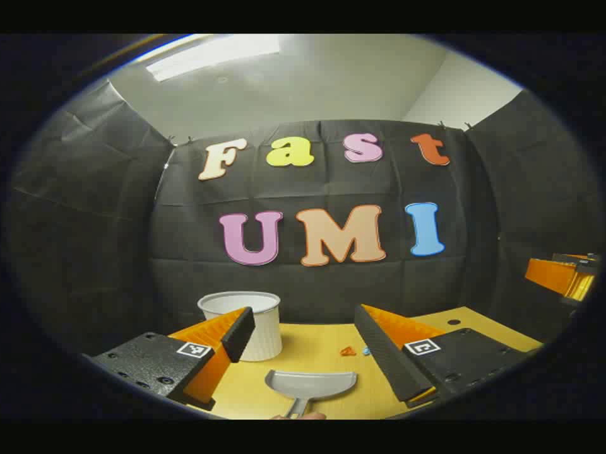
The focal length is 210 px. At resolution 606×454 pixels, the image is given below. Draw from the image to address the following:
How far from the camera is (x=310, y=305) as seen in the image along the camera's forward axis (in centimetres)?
66.0

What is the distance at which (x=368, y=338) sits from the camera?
112mm

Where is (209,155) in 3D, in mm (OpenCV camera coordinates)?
(-414, -364, 781)

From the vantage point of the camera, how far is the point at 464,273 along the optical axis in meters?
0.639

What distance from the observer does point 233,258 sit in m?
0.710

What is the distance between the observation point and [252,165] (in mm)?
755

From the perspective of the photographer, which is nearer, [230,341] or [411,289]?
[230,341]

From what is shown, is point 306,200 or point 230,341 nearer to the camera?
point 230,341

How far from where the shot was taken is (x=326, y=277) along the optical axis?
66.6 centimetres

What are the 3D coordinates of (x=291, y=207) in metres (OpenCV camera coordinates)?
(-0.039, -0.078, 0.716)

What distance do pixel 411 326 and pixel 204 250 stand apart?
77.0 cm

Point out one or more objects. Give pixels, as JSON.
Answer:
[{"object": "grey dustpan", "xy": [310, 382]}, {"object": "yellow wooden table", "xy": [317, 343]}, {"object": "white ribbed garbage bin", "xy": [265, 334]}]

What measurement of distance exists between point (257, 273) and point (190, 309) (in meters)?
0.378

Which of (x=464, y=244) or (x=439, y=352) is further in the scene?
(x=464, y=244)

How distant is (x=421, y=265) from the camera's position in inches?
25.62

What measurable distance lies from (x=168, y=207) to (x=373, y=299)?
3.066ft

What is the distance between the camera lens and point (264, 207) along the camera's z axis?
725 mm

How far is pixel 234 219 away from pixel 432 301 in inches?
33.94
